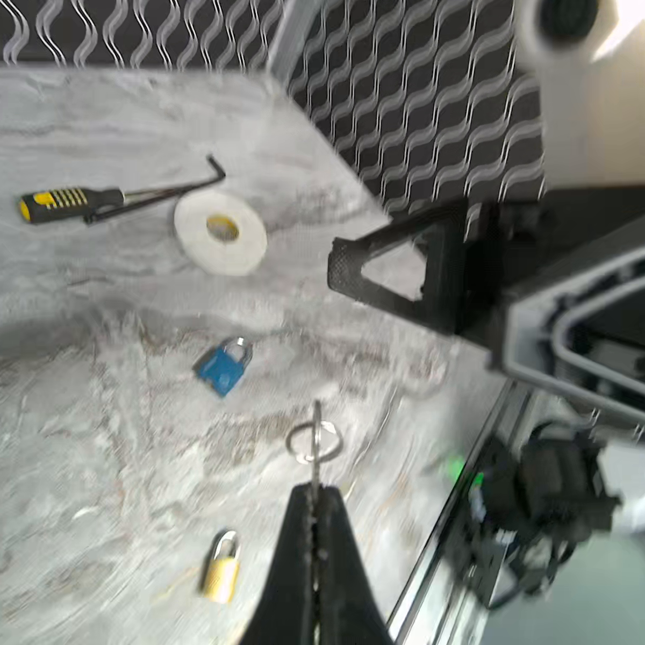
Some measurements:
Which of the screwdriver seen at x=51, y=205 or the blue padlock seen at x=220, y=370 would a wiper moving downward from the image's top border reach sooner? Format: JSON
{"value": "the screwdriver"}
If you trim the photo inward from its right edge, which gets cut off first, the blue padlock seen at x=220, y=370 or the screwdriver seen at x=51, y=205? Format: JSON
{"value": "the blue padlock"}
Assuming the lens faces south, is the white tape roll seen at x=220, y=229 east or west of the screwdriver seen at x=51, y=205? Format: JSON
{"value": "west"}
